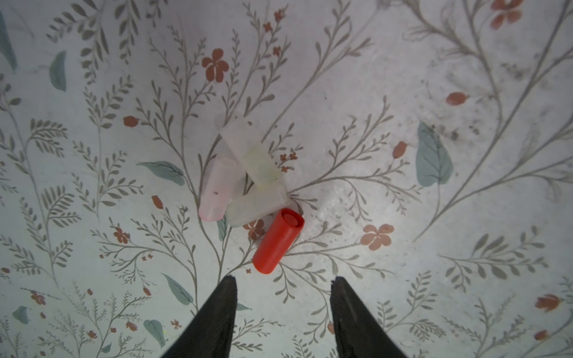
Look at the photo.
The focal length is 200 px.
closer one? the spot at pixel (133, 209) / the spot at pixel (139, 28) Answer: The spot at pixel (139, 28)
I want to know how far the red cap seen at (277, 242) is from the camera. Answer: About 11.4 centimetres
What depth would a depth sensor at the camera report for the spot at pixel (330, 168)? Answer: About 11.1 centimetres
